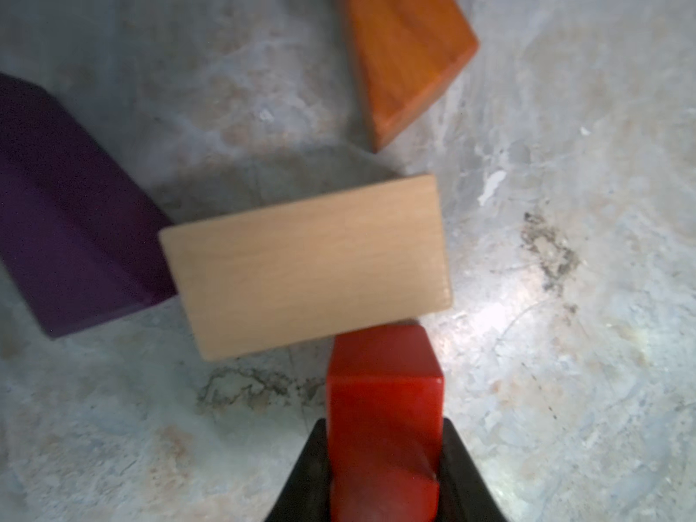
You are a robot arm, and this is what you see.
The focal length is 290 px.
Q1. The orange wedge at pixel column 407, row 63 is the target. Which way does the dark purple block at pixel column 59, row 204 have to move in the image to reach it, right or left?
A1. right

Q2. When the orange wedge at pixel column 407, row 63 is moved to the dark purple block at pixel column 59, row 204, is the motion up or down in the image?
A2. down

